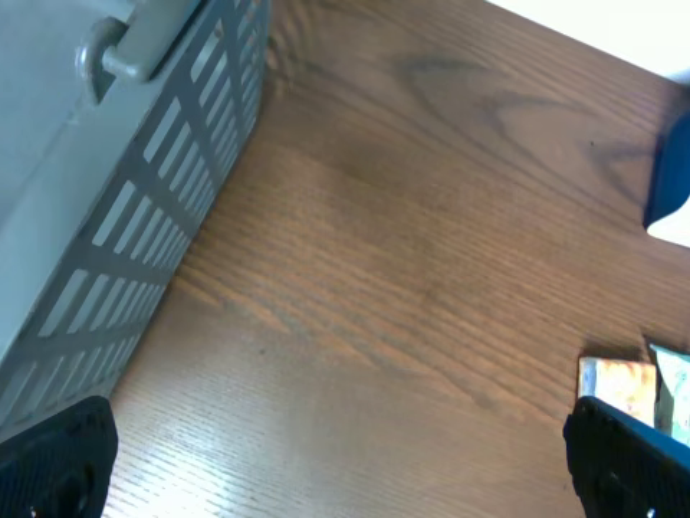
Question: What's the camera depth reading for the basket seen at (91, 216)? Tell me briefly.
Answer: Approximately 0.158m.

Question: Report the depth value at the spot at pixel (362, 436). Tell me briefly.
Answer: The spot at pixel (362, 436) sits about 0.367m away.

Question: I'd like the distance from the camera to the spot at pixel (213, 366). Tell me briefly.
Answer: It's roughly 0.357m from the lens.

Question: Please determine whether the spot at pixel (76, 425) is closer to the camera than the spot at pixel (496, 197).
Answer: Yes.

